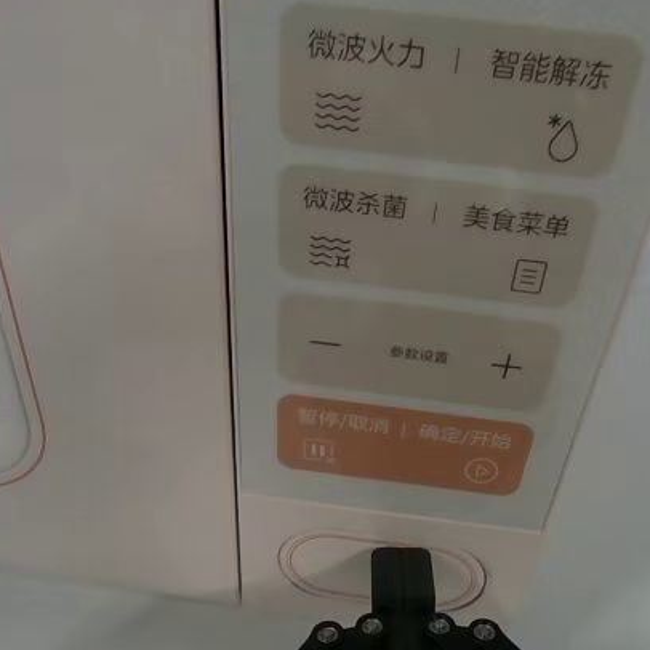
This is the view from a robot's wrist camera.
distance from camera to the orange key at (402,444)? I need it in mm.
147 mm.
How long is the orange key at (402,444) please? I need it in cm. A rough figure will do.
6 cm.
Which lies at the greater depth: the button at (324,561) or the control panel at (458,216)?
The button.
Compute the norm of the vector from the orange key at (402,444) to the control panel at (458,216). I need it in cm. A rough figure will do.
6 cm.
